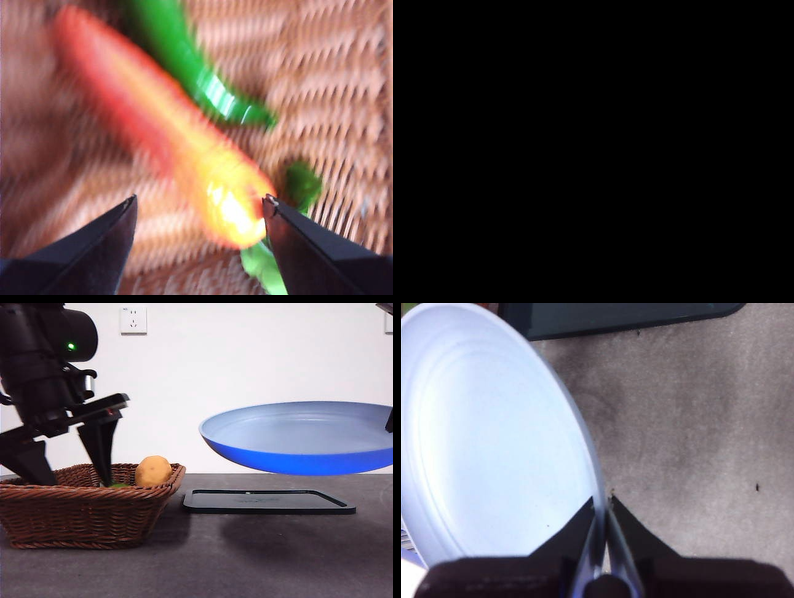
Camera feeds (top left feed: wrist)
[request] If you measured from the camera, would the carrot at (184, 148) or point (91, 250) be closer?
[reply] Point (91, 250), I think.
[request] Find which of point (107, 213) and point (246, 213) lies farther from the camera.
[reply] Point (246, 213) is the farther one.
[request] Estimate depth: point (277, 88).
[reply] It's about 17.9 cm away.
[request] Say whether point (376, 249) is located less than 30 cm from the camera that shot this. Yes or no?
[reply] yes
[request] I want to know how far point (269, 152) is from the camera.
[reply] 18.6 cm.
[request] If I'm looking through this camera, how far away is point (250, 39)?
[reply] It's roughly 17.1 cm from the lens.
